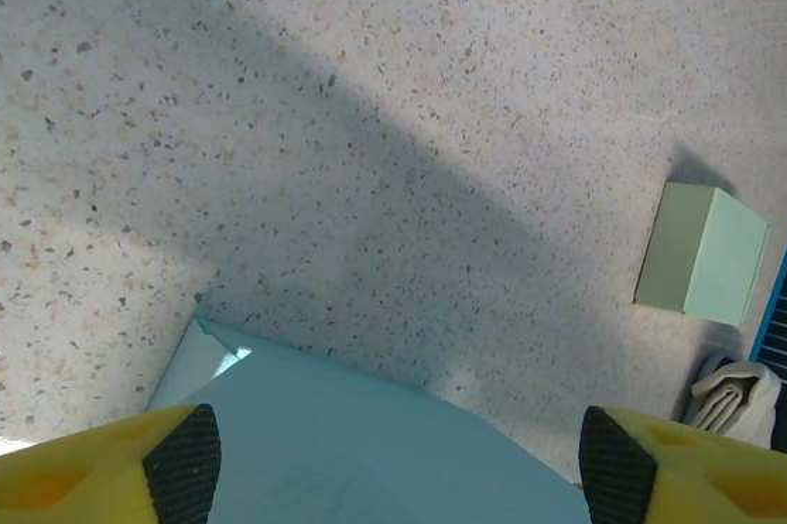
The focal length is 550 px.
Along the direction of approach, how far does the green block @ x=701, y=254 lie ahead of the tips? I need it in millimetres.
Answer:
about 311 mm
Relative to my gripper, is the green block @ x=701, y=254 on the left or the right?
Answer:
right
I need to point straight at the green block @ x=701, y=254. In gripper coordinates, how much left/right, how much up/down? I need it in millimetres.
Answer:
236 mm right, 138 mm down
